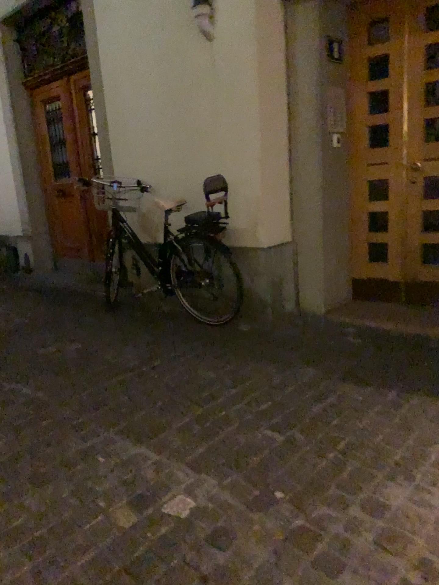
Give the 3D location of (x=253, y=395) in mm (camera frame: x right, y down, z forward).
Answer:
(184, 571, 2525)

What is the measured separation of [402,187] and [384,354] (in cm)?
126

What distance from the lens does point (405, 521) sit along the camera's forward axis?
5.33 feet

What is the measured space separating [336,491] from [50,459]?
3.93 feet

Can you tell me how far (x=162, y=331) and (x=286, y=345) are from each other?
0.94 meters

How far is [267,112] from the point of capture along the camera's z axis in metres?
3.20

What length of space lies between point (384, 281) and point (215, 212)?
140 centimetres

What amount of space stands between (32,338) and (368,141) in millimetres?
2854

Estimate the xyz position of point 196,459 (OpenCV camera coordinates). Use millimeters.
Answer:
(-91, 721, 2010)

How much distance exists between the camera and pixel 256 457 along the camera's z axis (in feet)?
6.58

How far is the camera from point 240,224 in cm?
346

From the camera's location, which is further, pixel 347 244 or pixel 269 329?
pixel 347 244

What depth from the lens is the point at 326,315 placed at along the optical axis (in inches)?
139

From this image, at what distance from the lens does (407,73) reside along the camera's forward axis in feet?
10.6

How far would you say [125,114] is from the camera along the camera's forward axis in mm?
4082

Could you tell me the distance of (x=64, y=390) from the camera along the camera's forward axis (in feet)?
8.88

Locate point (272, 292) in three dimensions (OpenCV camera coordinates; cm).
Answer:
(39, 5, 348)

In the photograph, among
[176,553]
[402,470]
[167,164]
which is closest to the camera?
[176,553]

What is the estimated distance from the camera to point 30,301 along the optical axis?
4594mm

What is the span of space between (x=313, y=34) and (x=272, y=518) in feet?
9.72

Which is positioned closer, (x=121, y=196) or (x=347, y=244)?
(x=347, y=244)

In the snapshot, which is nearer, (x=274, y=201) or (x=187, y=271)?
(x=274, y=201)

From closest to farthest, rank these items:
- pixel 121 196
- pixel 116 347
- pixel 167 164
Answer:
pixel 116 347
pixel 167 164
pixel 121 196
